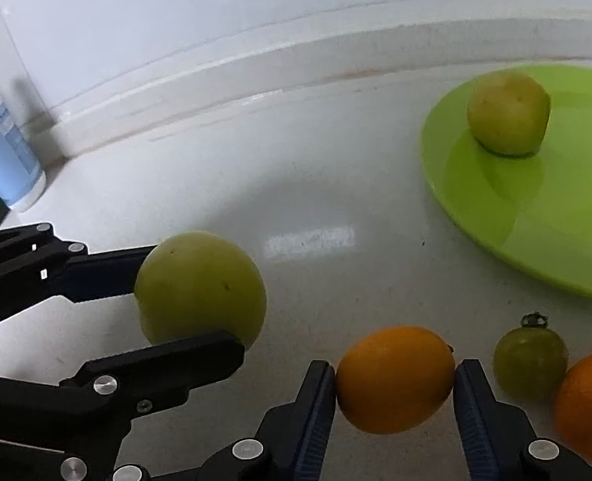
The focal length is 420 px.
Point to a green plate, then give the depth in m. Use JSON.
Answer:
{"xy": [590, 260], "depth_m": 0.150}

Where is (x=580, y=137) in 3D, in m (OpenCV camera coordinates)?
(0.181, -0.071, 0.217)

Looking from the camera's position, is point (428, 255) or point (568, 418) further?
point (428, 255)

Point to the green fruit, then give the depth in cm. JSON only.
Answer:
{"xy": [200, 284], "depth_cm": 13.3}

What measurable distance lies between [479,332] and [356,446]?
0.232 feet

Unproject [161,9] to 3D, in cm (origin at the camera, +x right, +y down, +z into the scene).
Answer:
(-13.7, -21.0, 33.0)

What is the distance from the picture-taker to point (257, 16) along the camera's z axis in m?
0.33

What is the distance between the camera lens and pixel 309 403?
0.316 feet

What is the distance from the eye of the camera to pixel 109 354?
0.21 metres

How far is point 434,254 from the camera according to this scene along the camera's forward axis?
0.20 metres

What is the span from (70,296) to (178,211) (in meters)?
0.14

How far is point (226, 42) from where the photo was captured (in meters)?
0.35

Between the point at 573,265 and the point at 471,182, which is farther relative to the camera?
the point at 471,182

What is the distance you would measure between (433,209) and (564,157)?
93 mm

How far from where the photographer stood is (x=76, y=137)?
41.9 cm

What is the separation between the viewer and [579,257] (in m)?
0.15

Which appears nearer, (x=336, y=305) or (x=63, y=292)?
(x=63, y=292)

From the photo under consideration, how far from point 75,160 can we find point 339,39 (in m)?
0.32

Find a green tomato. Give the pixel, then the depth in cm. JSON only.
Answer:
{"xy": [530, 358], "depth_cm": 12.3}

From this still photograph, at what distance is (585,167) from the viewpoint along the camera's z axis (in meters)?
0.20
